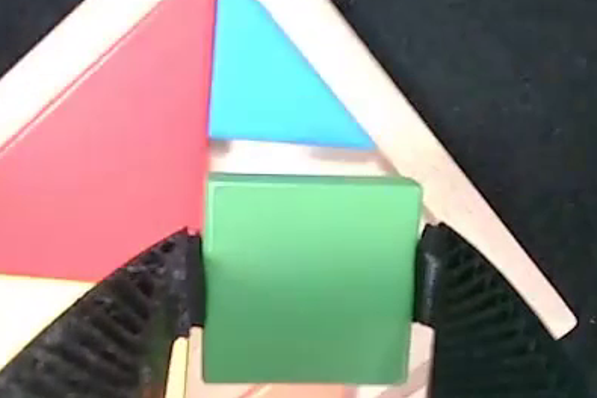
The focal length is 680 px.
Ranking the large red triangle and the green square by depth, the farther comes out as the large red triangle.
